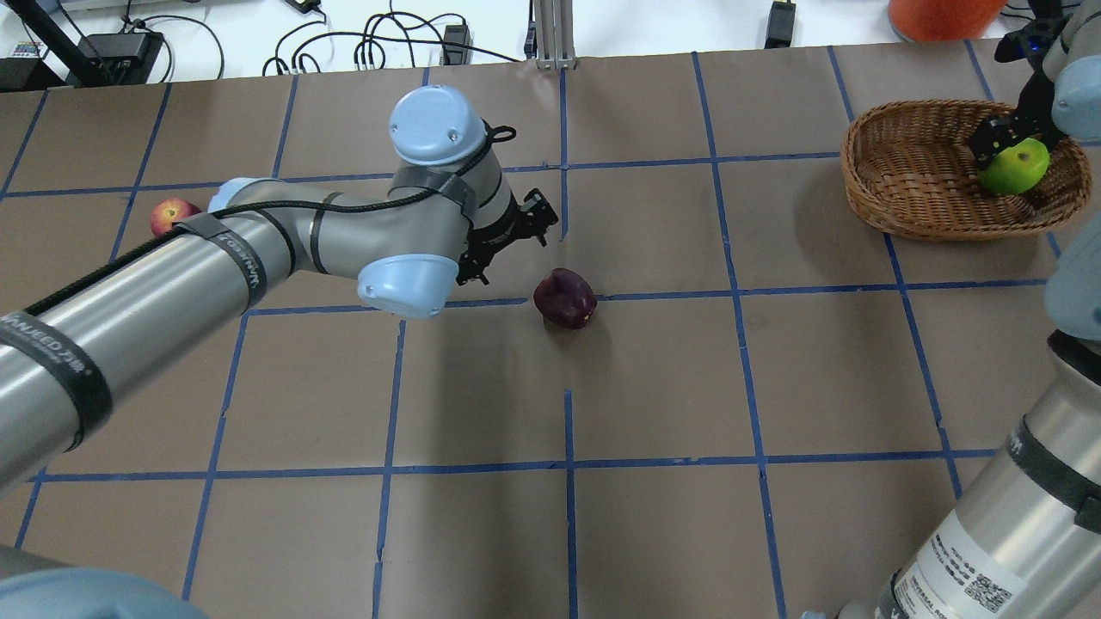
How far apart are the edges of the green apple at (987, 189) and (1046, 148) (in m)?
0.08
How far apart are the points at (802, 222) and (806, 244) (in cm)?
3.7
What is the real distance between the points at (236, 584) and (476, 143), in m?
0.63
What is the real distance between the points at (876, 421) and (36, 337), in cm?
85.3
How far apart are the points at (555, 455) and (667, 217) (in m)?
0.41
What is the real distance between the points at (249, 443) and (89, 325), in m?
0.53
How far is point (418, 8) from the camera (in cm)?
127.8
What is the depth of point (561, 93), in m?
1.04
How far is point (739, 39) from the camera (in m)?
1.17
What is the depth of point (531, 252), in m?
0.92
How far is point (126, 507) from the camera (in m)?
0.80
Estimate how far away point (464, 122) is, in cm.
50.2
